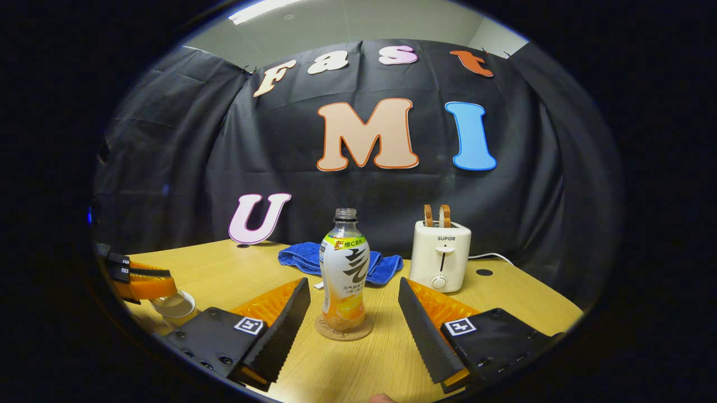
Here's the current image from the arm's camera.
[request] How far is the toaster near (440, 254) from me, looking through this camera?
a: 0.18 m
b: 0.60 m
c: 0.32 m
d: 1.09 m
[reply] c
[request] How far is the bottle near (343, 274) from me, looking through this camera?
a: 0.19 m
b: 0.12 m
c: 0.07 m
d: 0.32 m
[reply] a
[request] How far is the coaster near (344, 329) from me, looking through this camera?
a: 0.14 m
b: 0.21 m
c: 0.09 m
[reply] b
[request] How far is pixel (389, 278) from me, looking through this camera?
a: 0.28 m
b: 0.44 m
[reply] b
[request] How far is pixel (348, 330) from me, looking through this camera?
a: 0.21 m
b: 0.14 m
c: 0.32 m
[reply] a
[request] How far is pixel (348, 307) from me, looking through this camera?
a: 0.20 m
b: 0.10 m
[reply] a
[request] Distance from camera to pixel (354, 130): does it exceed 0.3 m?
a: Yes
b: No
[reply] a
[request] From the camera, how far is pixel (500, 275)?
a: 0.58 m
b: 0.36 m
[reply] b
